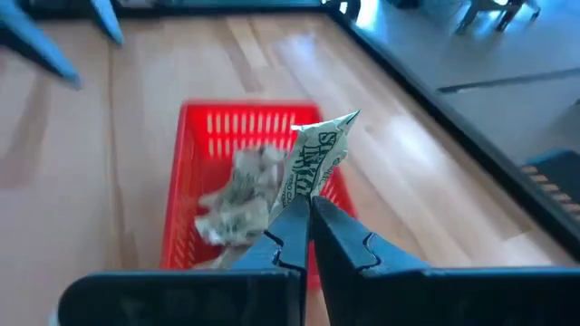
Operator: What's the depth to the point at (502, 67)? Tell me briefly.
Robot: From where the picture was taken, the point at (502, 67) is about 2405 millimeters away.
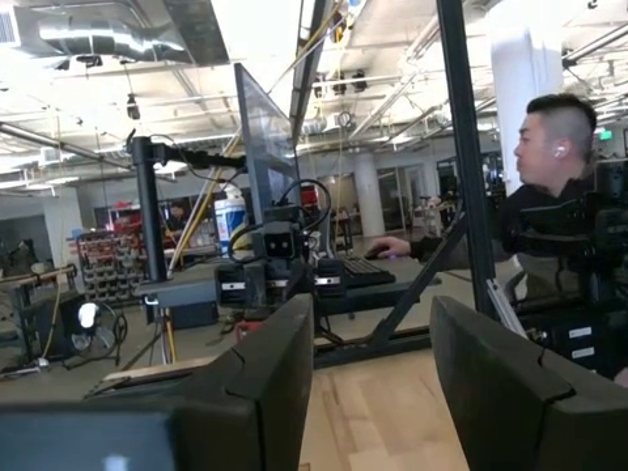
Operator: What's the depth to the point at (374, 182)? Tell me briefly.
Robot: From where the picture was taken, the point at (374, 182) is about 4298 millimeters away.
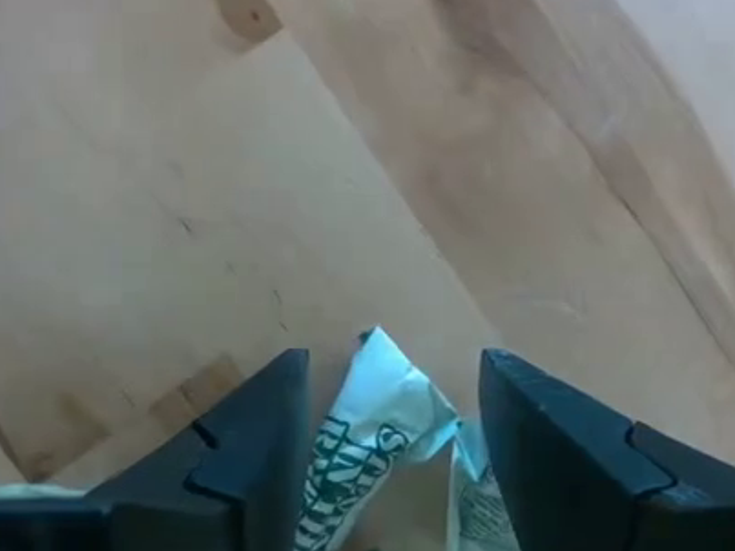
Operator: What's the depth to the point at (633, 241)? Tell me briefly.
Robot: From where the picture was taken, the point at (633, 241) is about 120 millimeters away.
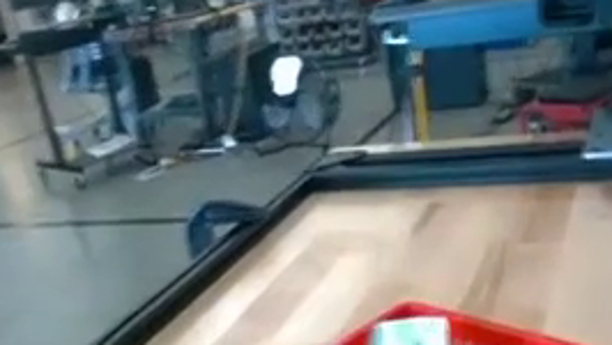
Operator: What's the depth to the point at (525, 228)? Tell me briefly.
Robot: From where the picture was taken, the point at (525, 228) is about 463 millimeters away.
